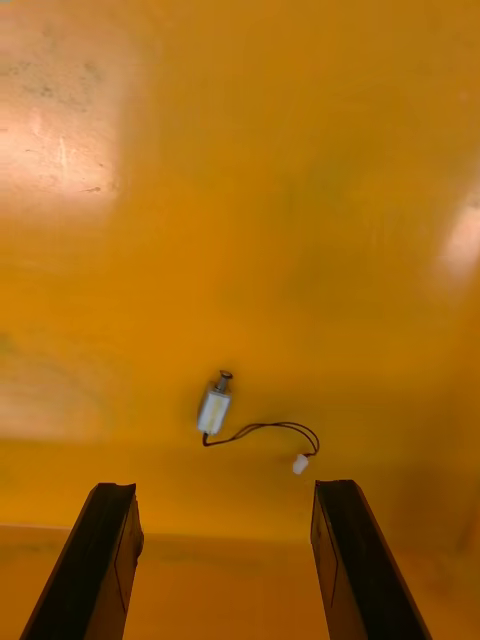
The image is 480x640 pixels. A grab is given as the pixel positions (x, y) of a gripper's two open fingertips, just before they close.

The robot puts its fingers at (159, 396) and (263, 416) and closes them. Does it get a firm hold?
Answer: Yes

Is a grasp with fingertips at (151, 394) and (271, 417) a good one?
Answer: Yes

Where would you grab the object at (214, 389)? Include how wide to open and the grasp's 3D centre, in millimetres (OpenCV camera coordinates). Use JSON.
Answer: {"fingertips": [[176, 398], [247, 415]], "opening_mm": 34, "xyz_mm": [-8, 44, 181]}

